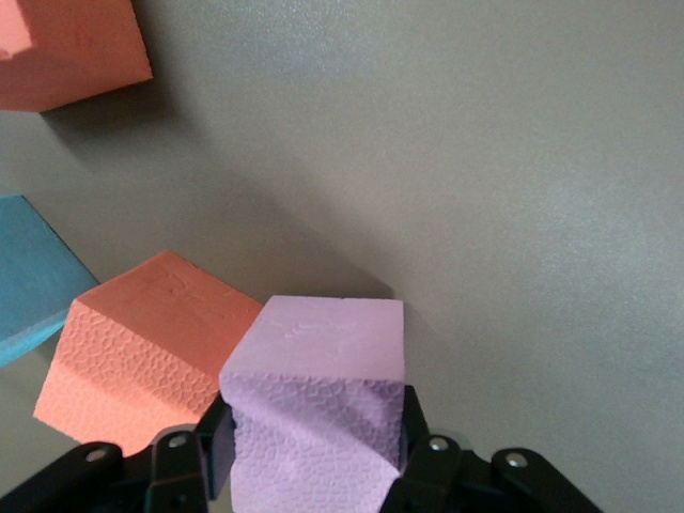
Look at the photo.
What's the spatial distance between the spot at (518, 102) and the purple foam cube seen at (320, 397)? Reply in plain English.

It comes to 5.2 in.

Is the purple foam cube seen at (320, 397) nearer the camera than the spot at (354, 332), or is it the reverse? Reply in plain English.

That would be the purple foam cube seen at (320, 397).

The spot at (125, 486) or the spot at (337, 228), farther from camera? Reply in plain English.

The spot at (337, 228) is further.

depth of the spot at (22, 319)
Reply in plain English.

I'd estimate 6.8 in.

